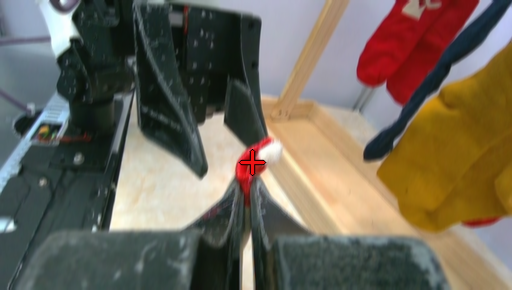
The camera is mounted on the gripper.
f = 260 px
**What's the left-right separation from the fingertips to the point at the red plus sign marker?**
0.2 cm right.

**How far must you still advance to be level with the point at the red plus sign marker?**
Around 1.1 cm forward.

